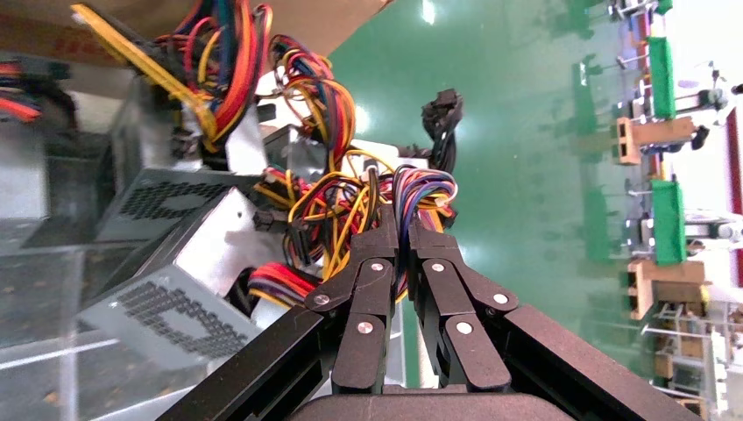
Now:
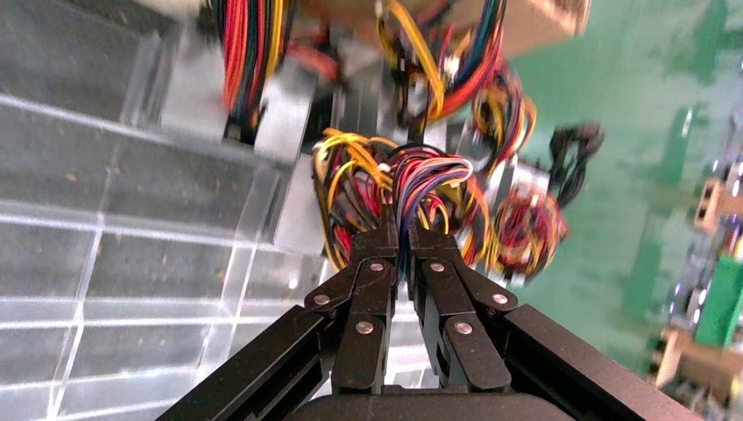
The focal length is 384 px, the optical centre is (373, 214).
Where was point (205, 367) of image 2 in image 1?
out of view
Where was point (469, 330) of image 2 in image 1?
on the gripper
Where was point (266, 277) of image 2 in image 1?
[132, 371]
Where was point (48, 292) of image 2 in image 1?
out of view
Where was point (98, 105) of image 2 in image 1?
out of view
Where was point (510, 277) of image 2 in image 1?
hidden
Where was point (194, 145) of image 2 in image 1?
out of view
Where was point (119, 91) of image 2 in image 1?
out of view
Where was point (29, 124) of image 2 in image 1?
out of view
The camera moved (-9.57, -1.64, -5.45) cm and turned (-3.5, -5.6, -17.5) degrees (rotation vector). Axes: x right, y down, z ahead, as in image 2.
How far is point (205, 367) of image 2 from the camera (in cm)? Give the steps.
In image 1: out of view, so can't triangulate
Depth ≈ 40.8 cm
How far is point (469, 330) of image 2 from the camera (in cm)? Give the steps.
In image 1: it moves with the camera, so can't triangulate
Depth ≈ 8.9 cm
